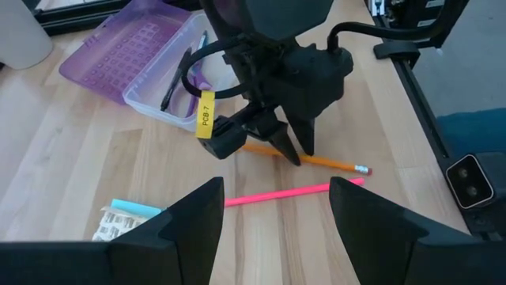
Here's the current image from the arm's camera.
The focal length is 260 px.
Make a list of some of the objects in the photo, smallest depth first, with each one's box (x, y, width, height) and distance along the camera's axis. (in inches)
1. black camera: [446, 152, 60, 84]; 9.0 in
2. pink pencil: [225, 177, 139, 30]; 11.5 in
3. white printed packet: [93, 207, 55, 34]; 11.6 in
4. light blue eraser: [111, 199, 51, 19]; 11.8 in
5. black pen: [160, 48, 32, 64]; 15.2 in
6. purple plastic lid: [59, 0, 132, 104]; 18.0 in
7. white cup: [0, 0, 53, 70]; 18.8 in

